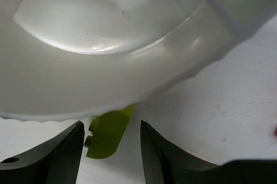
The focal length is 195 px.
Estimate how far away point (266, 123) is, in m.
0.135
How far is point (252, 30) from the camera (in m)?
0.113
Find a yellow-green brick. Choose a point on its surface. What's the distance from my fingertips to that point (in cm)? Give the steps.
Where the fingertips would meet: at (111, 126), depth ≈ 14.9 cm
Yellow-green brick: at (106, 134), depth ≈ 13.1 cm
Forward = object depth - fingertip depth = 13.1 - 14.9 = -1.8 cm
Right of the fingertips ≈ -0.3 cm
Down from the fingertips ≈ 0.3 cm
Total distance = sqrt(forward^2 + right^2 + down^2) = sqrt((-1.8)^2 + (-0.3)^2 + 0.3^2) = 1.8 cm
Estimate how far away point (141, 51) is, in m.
0.131
